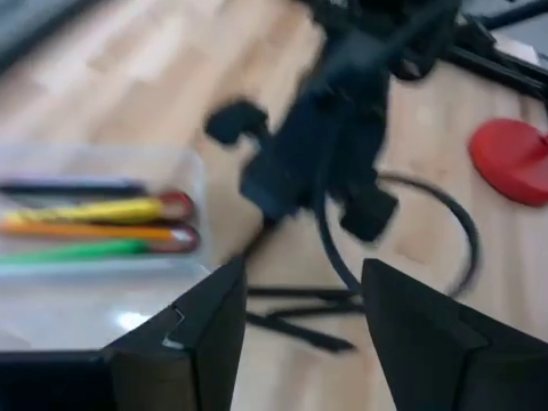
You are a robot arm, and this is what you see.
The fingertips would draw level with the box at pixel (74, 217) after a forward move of 10.0 inches.
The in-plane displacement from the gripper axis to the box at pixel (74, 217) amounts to 8.4 inches to the left and 3.2 inches down.
